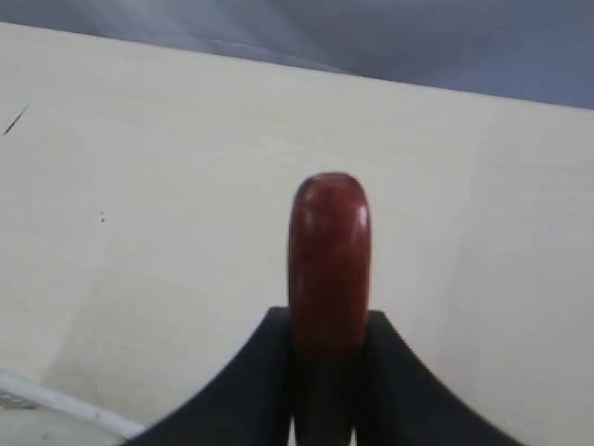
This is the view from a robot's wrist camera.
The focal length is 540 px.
> Give the depth of the surface at [591, 147] relative to the camera. (in mm)
278
> Of the surface at [449, 410] and the surface at [92, 254], is the latter farther from the camera? (Y/N)
Y
> Which of the surface at [312, 431] and the surface at [390, 314] is at the greater distance from the camera?
surface at [390, 314]
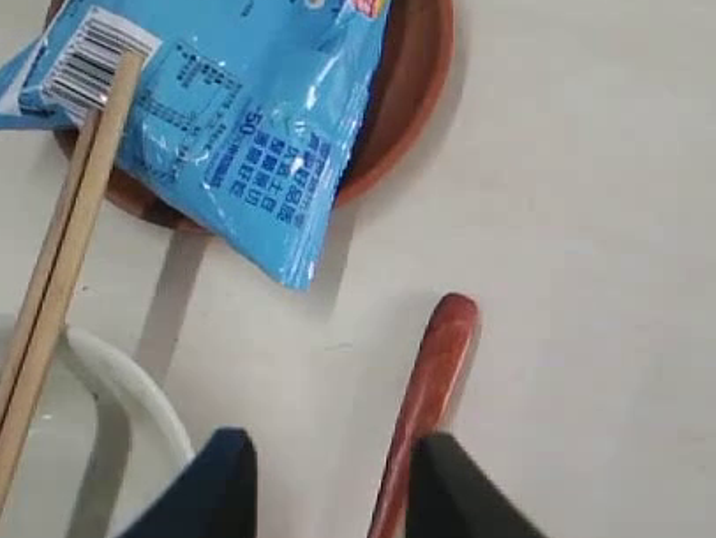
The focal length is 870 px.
> Give the depth of the surface at [558, 173] relative to the camera. (in mm)
301
> Of the surface at [124, 96] and the surface at [646, 173], is the latter farther from the camera? (Y/N)
Y
